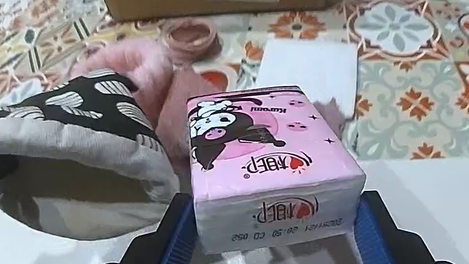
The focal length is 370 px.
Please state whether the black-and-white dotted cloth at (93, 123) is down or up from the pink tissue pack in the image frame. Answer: Up.
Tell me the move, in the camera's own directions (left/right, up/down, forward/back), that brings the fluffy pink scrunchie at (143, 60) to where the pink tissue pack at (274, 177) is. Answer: Right 3.7in, then down 2.0in, then back 5.9in.
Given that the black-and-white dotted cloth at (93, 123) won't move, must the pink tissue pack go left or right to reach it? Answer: Left.
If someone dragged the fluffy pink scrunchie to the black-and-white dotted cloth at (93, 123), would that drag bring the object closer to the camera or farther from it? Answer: Closer.
